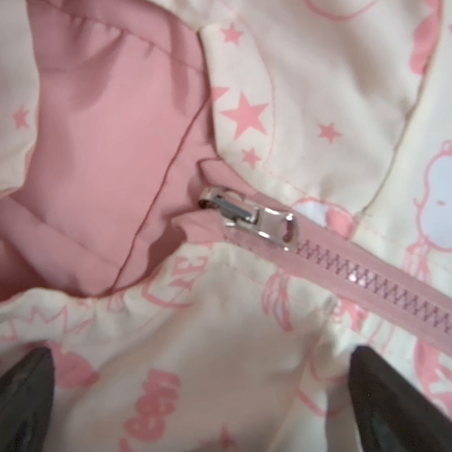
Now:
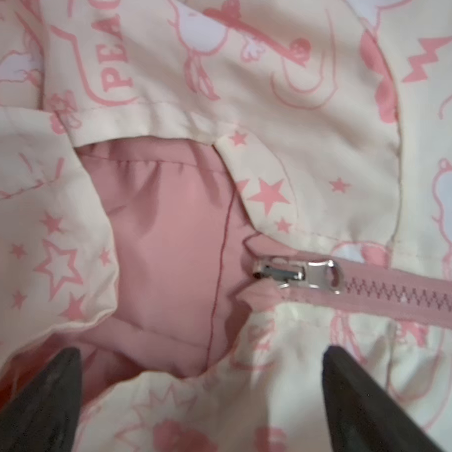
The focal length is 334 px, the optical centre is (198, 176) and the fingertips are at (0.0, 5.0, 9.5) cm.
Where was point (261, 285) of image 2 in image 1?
[205, 216]
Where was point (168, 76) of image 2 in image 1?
out of view
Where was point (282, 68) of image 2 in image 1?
out of view
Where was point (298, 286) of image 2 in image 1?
[245, 230]
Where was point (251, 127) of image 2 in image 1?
[252, 25]
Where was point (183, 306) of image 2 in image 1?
[105, 212]
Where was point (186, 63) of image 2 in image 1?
out of view
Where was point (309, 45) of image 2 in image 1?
out of view
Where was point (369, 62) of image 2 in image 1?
out of view
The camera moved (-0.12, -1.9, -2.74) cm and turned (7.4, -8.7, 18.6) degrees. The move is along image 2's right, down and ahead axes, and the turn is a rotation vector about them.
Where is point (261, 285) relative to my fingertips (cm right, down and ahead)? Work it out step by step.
In image 1: (205, 216)
Lens distortion: small, but non-square pixels can throw off triangulation
Estimated depth ~ 13.5 cm
Right of the camera ~ 2.6 cm
Down from the camera ~ 4.1 cm
From the fingertips = (right, down, depth) - fingertips = (2.6, 4.1, 13.5) - (0.0, 5.0, 9.5) = (2.6, -0.9, 4.0) cm
Between the fingers? no
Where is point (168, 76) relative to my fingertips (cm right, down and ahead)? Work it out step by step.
In image 1: out of view, so can't triangulate
Estimated depth ~ 13.0 cm
Right of the camera ~ -1.2 cm
Down from the camera ~ -3.6 cm
From the fingertips = (right, down, depth) - fingertips = (-1.2, -3.6, 13.0) - (0.0, 5.0, 9.5) = (-1.2, -8.6, 3.5) cm
Between the fingers? no
